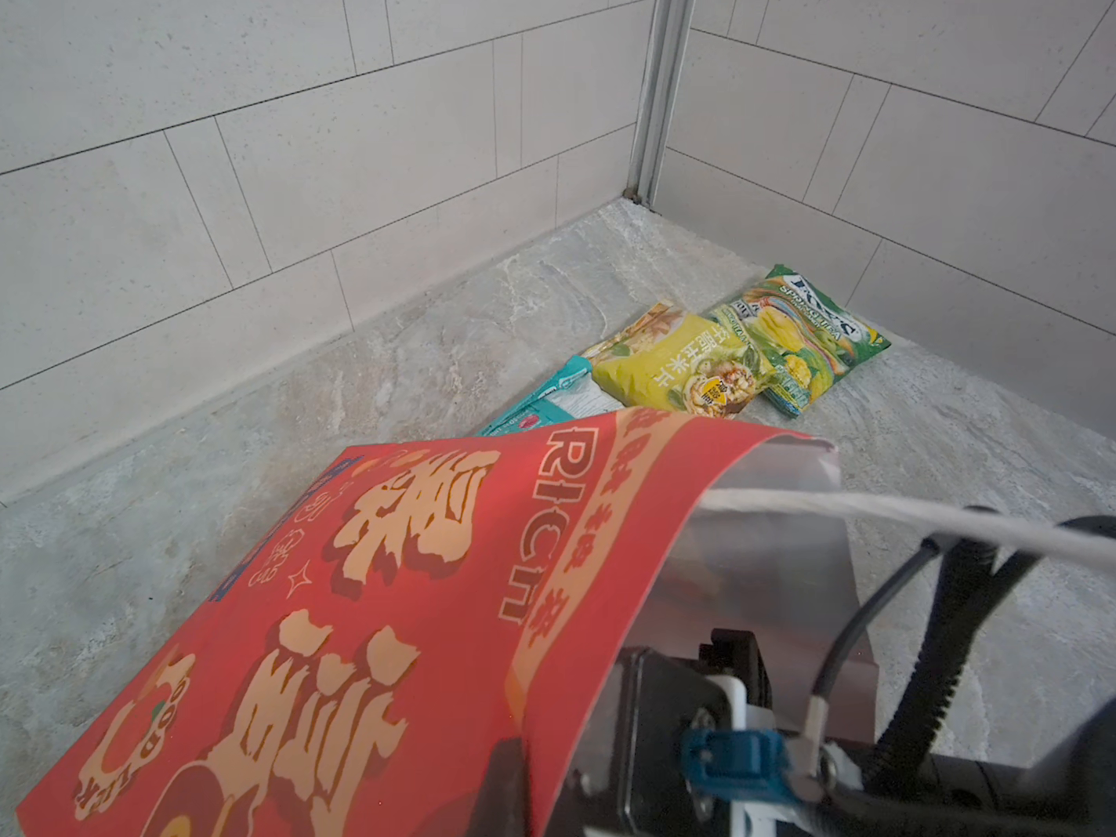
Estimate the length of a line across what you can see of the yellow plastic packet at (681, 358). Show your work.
True size ≈ 16.9 cm
Edges: (593, 346), (773, 372)
Apparent size = √((773 − 593)² + (372 − 346)²) = 182 px
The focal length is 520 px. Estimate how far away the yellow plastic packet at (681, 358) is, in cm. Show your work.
Distance = focal length × true size ÷ apparent size = 520 × 16.9 ÷ 182 = 48.3 cm
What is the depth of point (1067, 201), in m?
0.481
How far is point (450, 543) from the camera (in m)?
0.148
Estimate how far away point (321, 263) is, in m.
0.505
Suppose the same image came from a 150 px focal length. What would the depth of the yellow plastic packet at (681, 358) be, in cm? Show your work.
Distance = focal length × true size ÷ apparent size = 150 × 16.9 ÷ 182 = 13.9 cm
